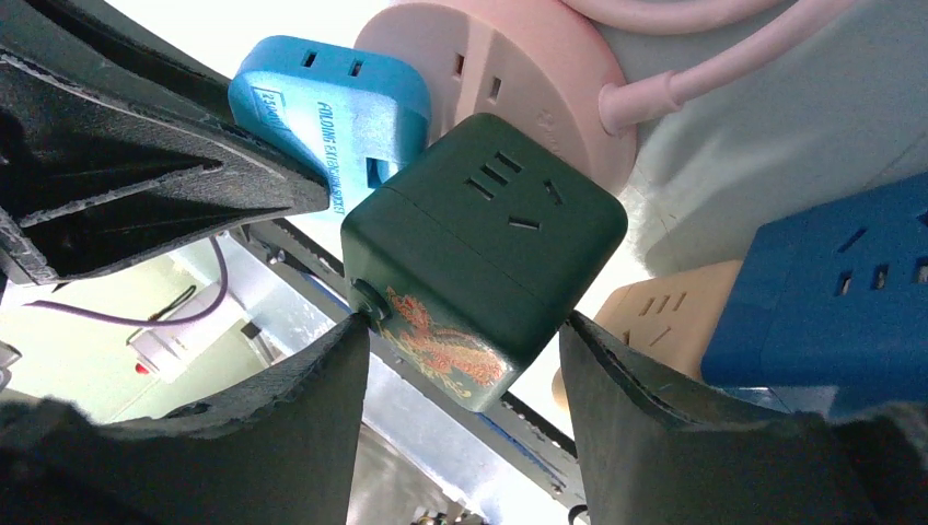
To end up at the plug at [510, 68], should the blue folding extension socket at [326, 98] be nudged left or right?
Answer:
right
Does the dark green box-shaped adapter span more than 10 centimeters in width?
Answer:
No
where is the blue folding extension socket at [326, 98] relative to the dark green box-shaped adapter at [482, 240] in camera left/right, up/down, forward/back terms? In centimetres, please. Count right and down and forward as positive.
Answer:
(-4.5, -4.2, +1.7)
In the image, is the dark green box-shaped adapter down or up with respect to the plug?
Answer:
down
